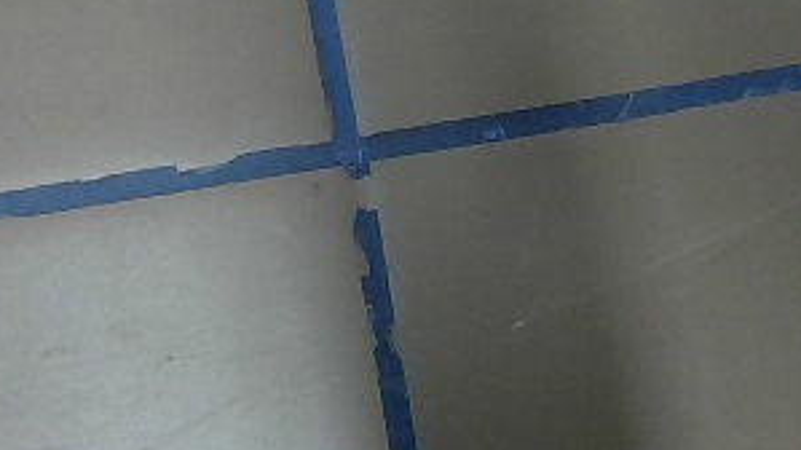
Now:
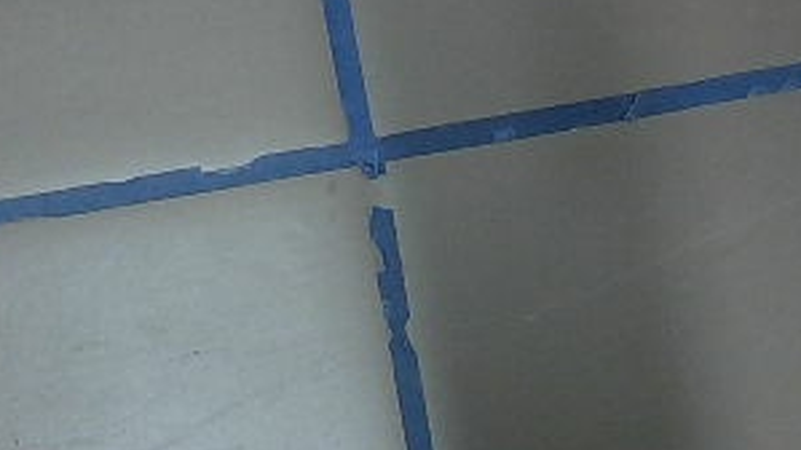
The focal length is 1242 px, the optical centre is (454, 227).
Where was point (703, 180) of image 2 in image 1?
[697, 183]
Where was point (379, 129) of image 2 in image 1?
[363, 128]
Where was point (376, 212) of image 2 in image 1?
[360, 214]
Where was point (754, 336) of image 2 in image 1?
[747, 342]
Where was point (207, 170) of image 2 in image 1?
[184, 169]
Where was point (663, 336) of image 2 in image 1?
[654, 342]
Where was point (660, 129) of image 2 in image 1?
[654, 130]
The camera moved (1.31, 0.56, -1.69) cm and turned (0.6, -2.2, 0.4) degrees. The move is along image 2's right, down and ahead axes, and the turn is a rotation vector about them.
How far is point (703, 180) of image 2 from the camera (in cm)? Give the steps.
Same point in image 1: (697, 183)
Lens distortion: small
Corrected for the turn = (697, 183) rotated by (-0.6, 2.2, -0.4) degrees = (747, 194)
Shift in x = 747 - 703 = 44 px
Pixels from centre = 747 - 454 = 293 px
Depth = (focal length * move right - pixels from centre * move ahead) / shift = (1242 * 1.31 - 293 * (-1.69)) / 44 = (1627.02 - (-495.17)) / 44 = 2122.19 / 44 = 48.2 cm
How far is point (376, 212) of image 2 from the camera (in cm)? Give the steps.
Same point in image 1: (360, 214)
Lens distortion: small
Corrected for the turn = (360, 214) rotated by (-0.6, 2.2, -0.4) degrees = (408, 228)
Shift in x = 408 - 376 = 32 px
Pixels from centre = 408 - 454 = -46 px
Depth = (focal length * move right - pixels from centre * move ahead) / shift = (1242 * 1.31 - (-46) * (-1.69)) / 32 = (1627.02 - 77.74) / 32 = 1549.28 / 32 = 48.4 cm
